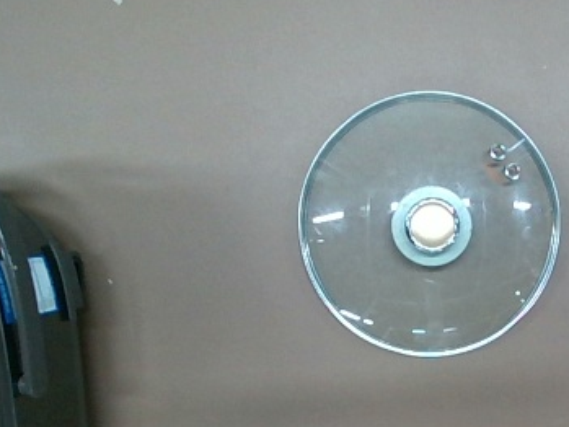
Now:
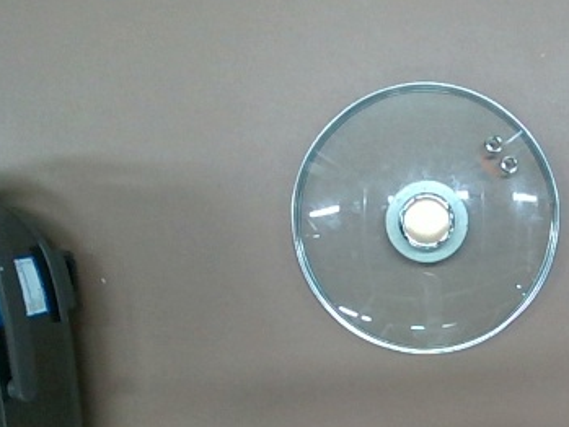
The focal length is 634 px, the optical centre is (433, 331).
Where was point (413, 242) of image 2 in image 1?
[418, 245]
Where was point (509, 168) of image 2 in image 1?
[512, 175]
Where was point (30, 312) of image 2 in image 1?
[41, 310]
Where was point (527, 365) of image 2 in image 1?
[528, 369]
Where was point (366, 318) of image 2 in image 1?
[368, 321]
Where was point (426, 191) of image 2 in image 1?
[431, 196]
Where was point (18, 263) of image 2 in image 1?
[31, 261]
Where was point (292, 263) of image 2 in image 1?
[298, 266]
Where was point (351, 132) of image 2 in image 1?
[357, 139]
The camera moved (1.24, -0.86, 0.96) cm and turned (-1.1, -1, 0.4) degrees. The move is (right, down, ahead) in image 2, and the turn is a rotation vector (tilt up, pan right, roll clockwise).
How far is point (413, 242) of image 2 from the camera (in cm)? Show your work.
Same point in image 1: (418, 245)
Lens distortion: small
Corrected for the turn = (418, 245) rotated by (1.1, 1, -0.4) degrees = (428, 233)
Shift in x = 428 − 413 = 15 px
Pixels from centre = 428 − 433 = -5 px
Depth = (focal length × move right − pixels from centre × move ahead) / shift = (634 × 1.24 − (-5) × 0.96) / 15 = (786.16 − (-4.8)) / 15 = 790.96 / 15 = 52.7 cm
